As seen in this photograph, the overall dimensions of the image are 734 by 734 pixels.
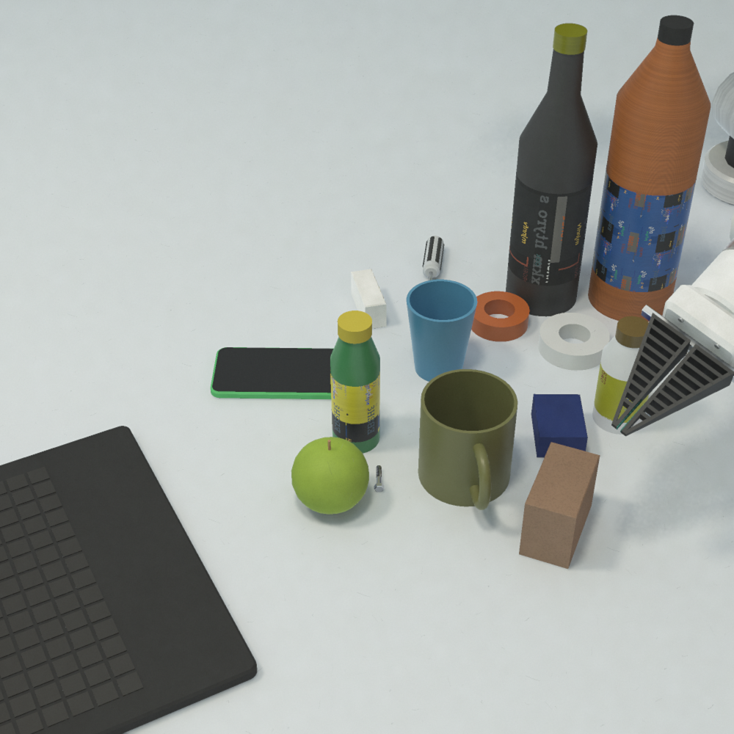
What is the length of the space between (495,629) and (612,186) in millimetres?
467

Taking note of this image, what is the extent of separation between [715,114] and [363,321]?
0.630 metres

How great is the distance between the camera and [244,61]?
1.725 metres

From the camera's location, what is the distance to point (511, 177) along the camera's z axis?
58.35 inches

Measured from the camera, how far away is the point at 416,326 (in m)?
1.146

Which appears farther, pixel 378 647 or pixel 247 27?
pixel 247 27

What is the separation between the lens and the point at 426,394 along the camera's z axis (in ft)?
3.446

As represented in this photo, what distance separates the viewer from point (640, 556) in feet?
3.335

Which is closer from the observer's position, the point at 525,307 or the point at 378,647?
the point at 378,647

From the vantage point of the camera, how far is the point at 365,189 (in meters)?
1.462

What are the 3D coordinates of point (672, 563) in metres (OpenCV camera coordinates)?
(0.256, 0.164, 1.010)

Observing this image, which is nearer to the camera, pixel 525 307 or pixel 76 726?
pixel 76 726

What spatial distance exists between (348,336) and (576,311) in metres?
0.341

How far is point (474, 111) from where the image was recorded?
1.609 m

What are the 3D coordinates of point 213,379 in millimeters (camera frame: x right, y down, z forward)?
(-150, 13, 1179)

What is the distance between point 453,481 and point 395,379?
0.582ft

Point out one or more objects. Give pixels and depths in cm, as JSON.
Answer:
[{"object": "bottle", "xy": [553, 186], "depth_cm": 116.7}]

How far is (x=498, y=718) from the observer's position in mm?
896
